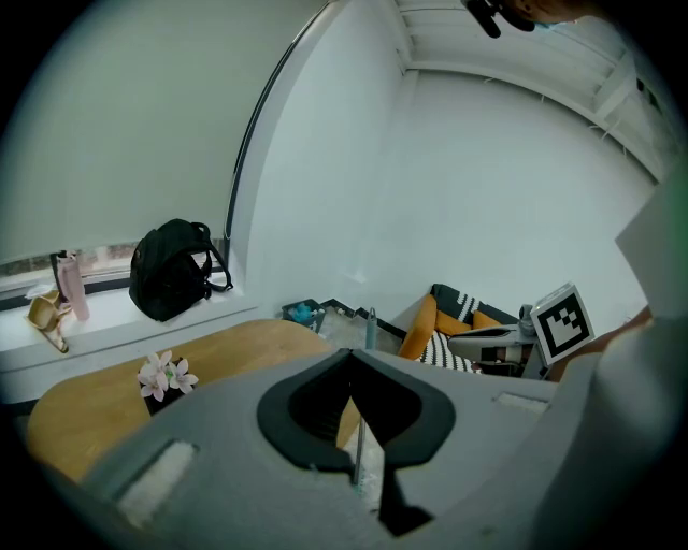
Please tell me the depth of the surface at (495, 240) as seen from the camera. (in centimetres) Depth: 97.7 cm.
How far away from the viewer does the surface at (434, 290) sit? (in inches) The depth is 47.5 in.
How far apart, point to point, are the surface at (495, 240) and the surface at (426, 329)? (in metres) ~0.945 m
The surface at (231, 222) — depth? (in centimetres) It's 78.2 cm away.
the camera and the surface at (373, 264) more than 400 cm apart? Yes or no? No
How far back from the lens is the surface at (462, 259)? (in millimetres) 1122 mm from the camera.
